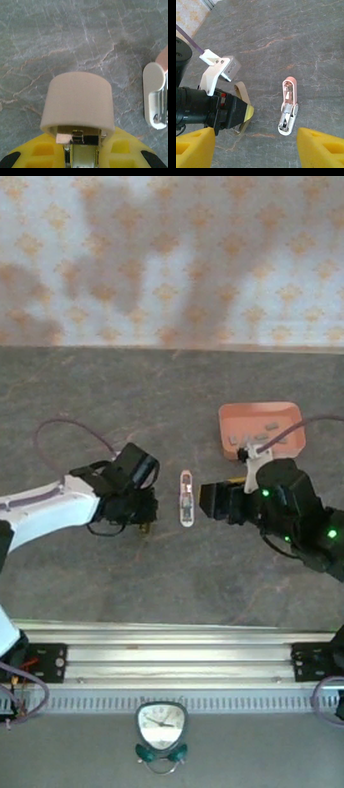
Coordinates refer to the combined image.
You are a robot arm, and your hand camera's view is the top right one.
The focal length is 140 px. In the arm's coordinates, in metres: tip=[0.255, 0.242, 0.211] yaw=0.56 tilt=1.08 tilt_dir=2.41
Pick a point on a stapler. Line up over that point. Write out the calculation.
Stapler: pixel (287, 113)
Spot straight below the gripper: (306, 154)
Error right in the picture ~ -0.017 m
Error up in the picture ~ 0.072 m
Picture right, in the arm's axes = (cos(yaw), sin(yaw)) = (cos(0.56), sin(0.56)) = (0.847, 0.531)
Picture up, in the arm's axes = (-sin(yaw), cos(yaw)) = (-0.531, 0.847)
Move = error right * picture right + error up * picture up = -0.017 * (0.847, 0.531) + 0.072 * (-0.531, 0.847) = (-0.053, 0.052) m
Goal = tip + move = (0.255, 0.242) + (-0.053, 0.052) = (0.202, 0.294) m
Length of the move = sqrt((-0.053)**2 + 0.052**2) = 0.074 m
Lined up before the move (within 0.02 m)? 0.074 >= 0.02, so no
